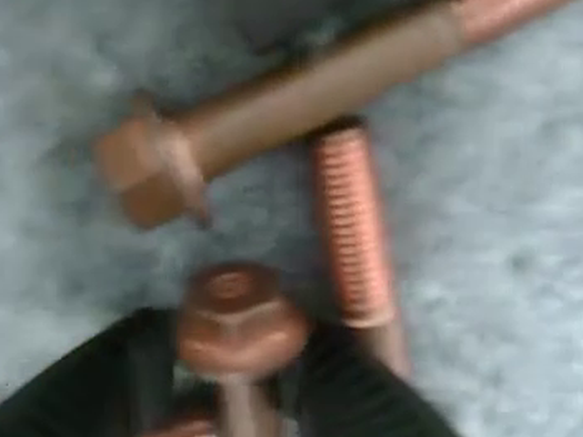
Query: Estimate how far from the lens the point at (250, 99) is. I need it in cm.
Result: 9.4 cm, roughly.
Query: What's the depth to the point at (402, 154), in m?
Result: Around 0.111 m.
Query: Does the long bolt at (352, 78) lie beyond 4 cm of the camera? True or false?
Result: True.
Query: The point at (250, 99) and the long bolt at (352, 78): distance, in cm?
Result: It's about 1.3 cm.
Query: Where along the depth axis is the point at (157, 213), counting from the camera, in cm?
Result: Roughly 9.5 cm.
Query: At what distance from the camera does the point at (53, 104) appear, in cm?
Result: Depth: 10.2 cm.
